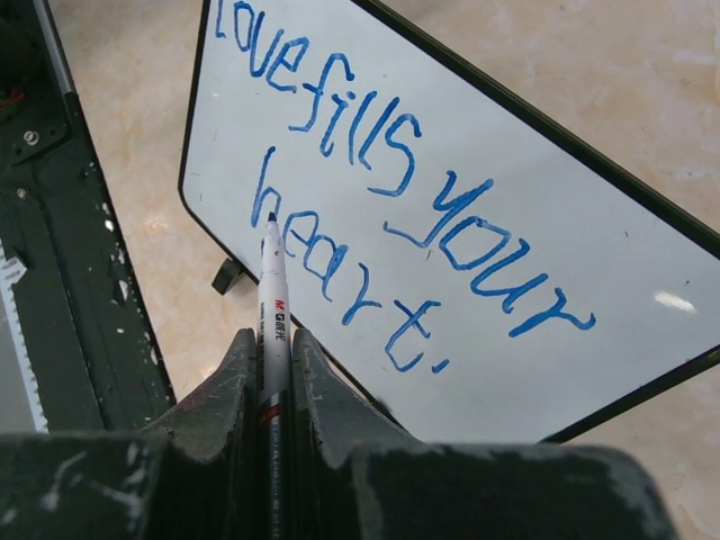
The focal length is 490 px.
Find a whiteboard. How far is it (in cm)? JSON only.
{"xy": [516, 295], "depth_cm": 22.2}
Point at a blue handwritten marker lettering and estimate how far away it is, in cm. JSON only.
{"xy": [302, 42], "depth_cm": 24.5}
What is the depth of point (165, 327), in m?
0.408
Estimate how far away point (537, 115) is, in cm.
18.5
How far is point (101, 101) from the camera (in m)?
0.459
